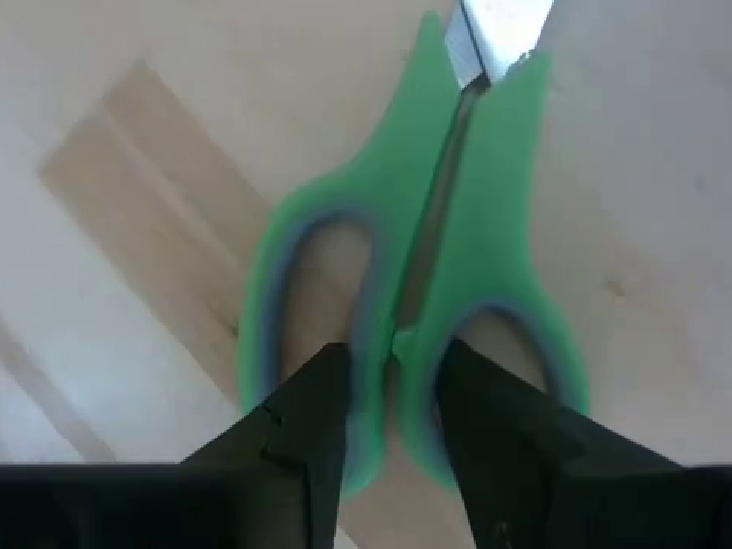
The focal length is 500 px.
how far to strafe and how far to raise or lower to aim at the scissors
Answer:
0.006 metres left and 0.040 metres up.
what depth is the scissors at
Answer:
Maybe 0.086 metres.
